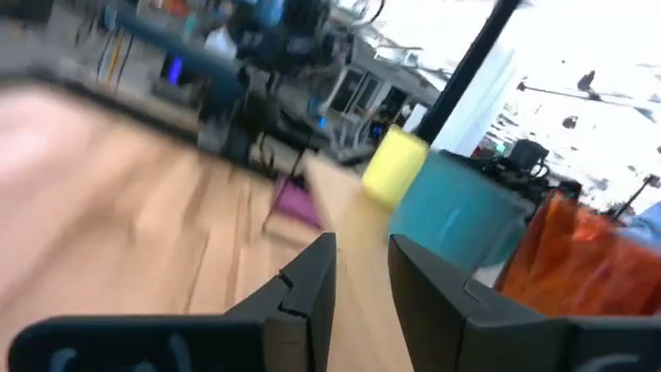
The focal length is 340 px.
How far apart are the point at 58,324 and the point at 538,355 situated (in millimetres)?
54

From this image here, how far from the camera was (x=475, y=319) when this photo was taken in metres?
0.06

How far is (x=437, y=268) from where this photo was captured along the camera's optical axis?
0.08 metres

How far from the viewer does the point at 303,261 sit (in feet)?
0.27

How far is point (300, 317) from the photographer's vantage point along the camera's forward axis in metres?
0.06

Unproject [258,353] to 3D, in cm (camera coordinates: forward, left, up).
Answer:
(3.5, 0.8, -1.7)

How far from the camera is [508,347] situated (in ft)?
0.15

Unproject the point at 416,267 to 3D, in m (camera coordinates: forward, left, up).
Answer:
(0.079, -0.020, -0.018)

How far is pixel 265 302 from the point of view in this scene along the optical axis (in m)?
0.06

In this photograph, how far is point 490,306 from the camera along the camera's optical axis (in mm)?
61

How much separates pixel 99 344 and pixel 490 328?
0.168ft

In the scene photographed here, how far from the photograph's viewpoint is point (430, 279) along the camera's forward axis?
72mm
